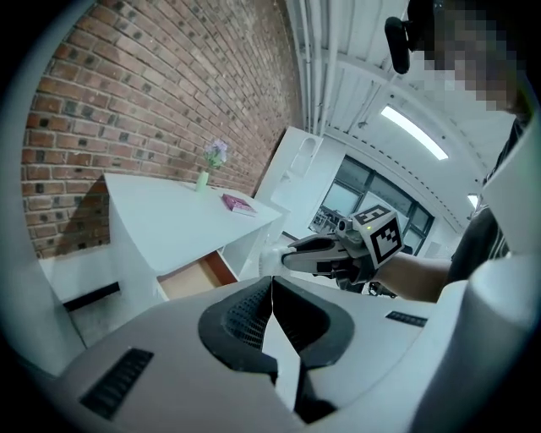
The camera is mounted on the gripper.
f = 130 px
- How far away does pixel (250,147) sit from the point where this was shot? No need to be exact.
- Around 140 centimetres.
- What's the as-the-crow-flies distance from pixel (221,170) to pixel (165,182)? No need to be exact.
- Around 61 centimetres.
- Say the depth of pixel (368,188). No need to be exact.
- Around 297 centimetres.
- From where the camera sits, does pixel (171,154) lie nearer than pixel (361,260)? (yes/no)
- No.
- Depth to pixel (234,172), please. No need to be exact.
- Around 137 centimetres.
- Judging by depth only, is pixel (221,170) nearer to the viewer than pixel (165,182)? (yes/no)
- No.
